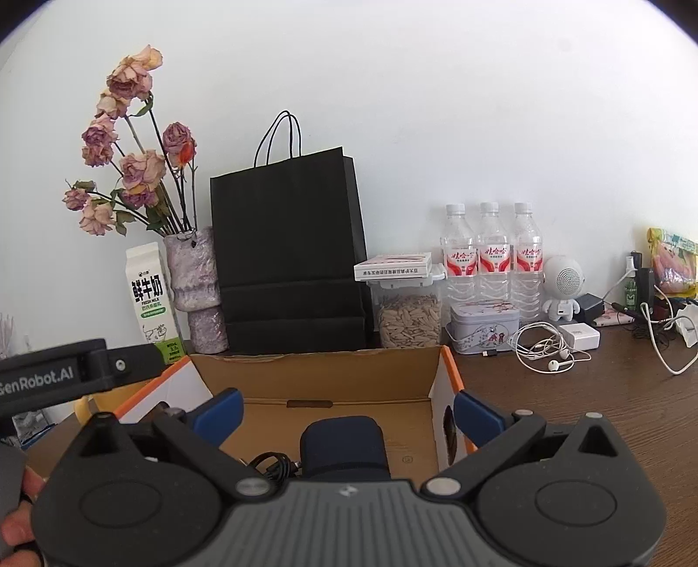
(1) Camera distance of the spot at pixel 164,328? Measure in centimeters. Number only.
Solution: 54.0
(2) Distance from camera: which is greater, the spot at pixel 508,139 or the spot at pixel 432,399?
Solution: spot at pixel 508,139
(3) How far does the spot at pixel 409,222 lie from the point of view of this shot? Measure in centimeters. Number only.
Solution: 56.1
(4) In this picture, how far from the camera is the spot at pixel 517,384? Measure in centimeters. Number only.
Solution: 36.8
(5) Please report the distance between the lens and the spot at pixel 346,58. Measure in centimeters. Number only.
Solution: 48.0
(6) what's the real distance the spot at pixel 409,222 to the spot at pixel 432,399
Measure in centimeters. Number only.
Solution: 33.8
